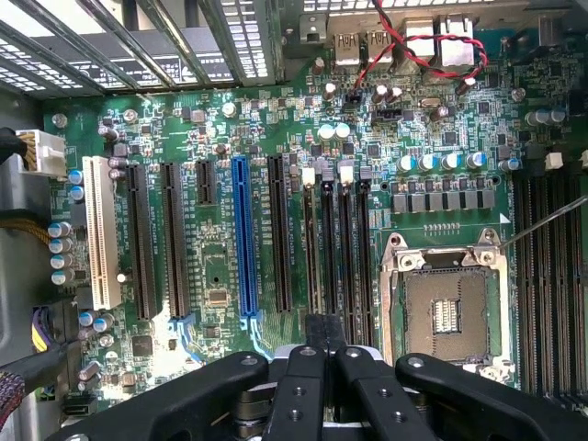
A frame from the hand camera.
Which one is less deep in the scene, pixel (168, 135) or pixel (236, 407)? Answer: pixel (236, 407)
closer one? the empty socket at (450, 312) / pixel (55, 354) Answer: pixel (55, 354)
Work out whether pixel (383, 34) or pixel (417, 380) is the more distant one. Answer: pixel (383, 34)
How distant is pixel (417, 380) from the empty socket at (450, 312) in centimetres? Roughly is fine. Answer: 13 centimetres
